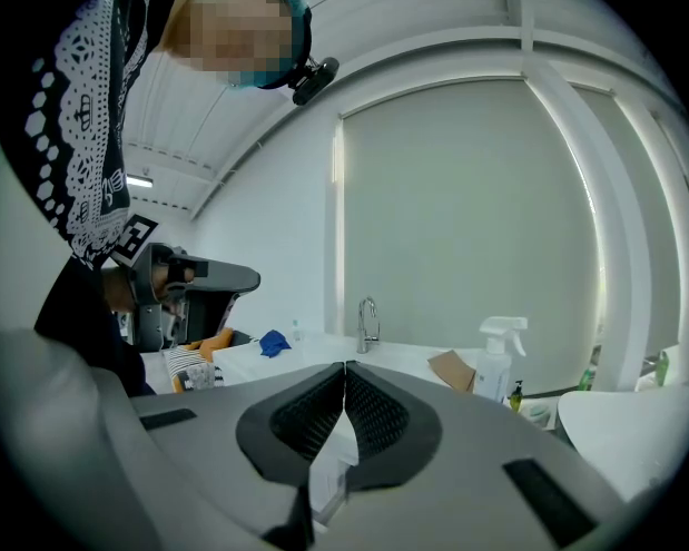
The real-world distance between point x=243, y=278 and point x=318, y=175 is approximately 42.9 in.
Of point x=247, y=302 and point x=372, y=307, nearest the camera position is point x=372, y=307.
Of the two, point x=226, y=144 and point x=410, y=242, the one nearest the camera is point x=410, y=242.
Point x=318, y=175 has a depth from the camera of 40.4 in.
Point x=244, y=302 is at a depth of 55.9 in.
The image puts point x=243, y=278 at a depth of 7.1 in.
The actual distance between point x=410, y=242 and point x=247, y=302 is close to 55.4 in.
